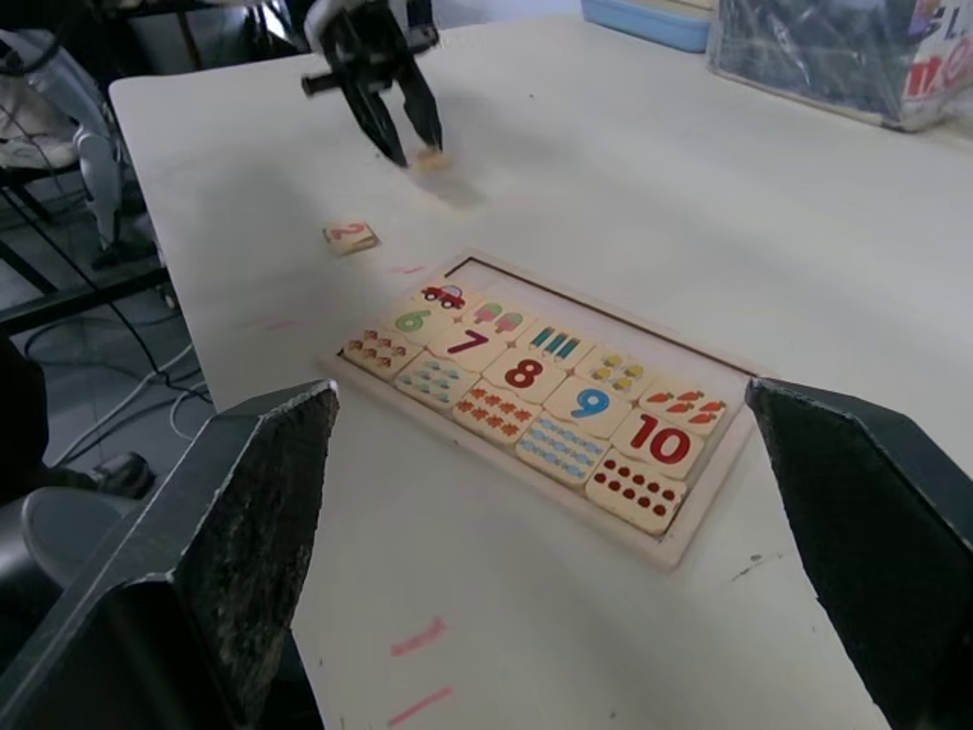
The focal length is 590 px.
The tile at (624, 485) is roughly 35 millimetres across.
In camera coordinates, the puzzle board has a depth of 270 millimetres.
